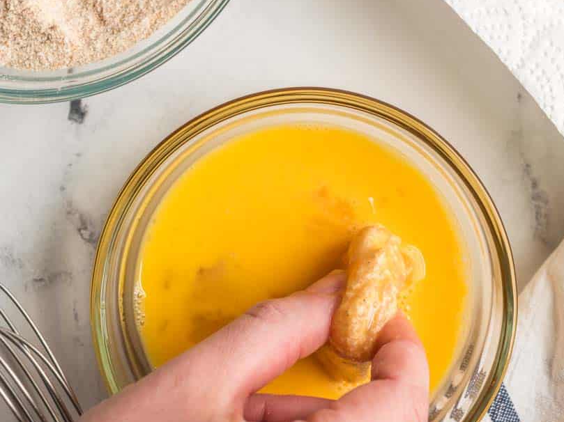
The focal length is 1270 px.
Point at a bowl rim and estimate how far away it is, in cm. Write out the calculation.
Location: (378, 113)
Edges: (146, 156), (516, 317)
Apparent size = √((516 - 146)² + (317 - 156)²) = 404 px
Actual size ≈ 14.8 cm
Depth = focal length · actual size / apparent size = 1270 · 14.8 / 404 = 46.5 cm
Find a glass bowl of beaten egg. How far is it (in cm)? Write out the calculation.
Location: (299, 230)
Edges: (114, 210), (514, 283)
Apparent size = √((514 - 114)² + (283 - 210)²) = 407 px
Actual size ≈ 15.0 cm
Depth = focal length · actual size / apparent size = 1270 · 15.0 / 407 = 46.8 cm
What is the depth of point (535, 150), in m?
0.51
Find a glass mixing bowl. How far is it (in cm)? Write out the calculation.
Location: (405, 141)
Edges: (124, 190), (514, 309)
Apparent size = √((514 - 124)² + (309 - 190)²) = 408 px
Actual size ≈ 15.1 cm
Depth = focal length · actual size / apparent size = 1270 · 15.1 / 408 = 47.0 cm
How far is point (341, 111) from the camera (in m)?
0.48
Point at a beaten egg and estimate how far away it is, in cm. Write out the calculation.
Location: (293, 241)
Edges: (141, 251), (454, 228)
Apparent size = √((454 - 141)² + (251 - 228)²) = 314 px
Actual size ≈ 11.5 cm
Depth = focal length · actual size / apparent size = 1270 · 11.5 / 314 = 46.5 cm
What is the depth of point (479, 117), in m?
0.51
